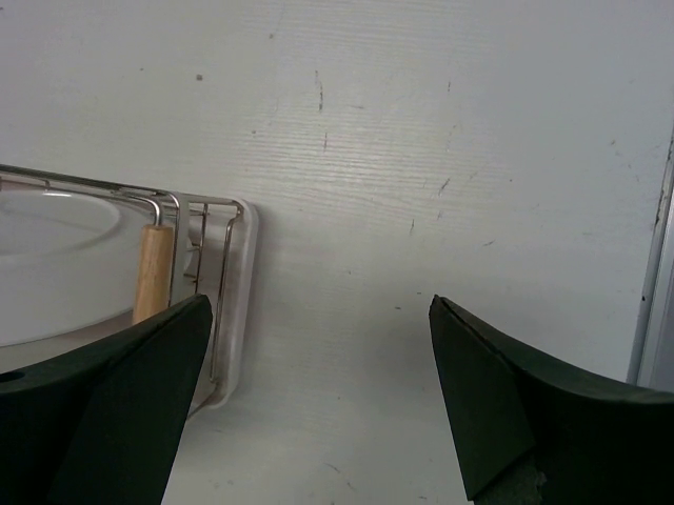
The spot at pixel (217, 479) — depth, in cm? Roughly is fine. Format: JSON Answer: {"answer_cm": 40}
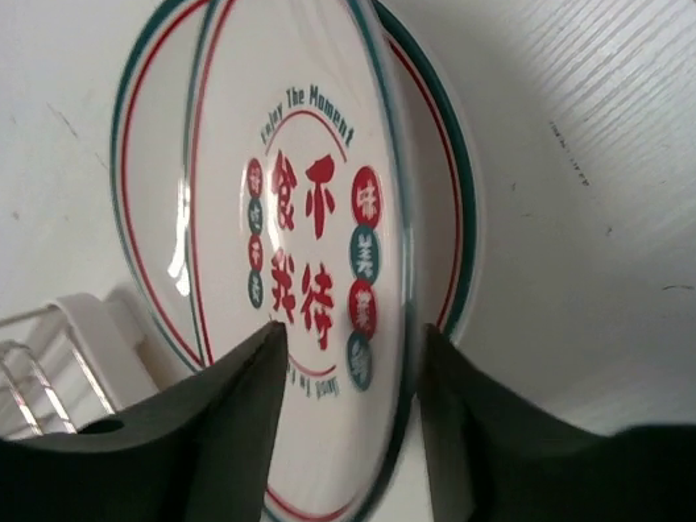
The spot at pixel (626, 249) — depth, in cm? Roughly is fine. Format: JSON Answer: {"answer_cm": 17}
